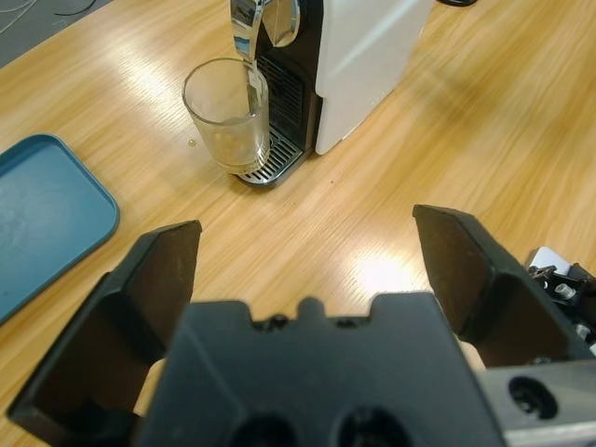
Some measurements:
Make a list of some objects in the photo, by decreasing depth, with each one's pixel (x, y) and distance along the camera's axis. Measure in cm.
1. blue tray: [54, 212]; 30.0 cm
2. clear glass cup: [226, 100]; 28.2 cm
3. white coffee machine: [326, 65]; 21.5 cm

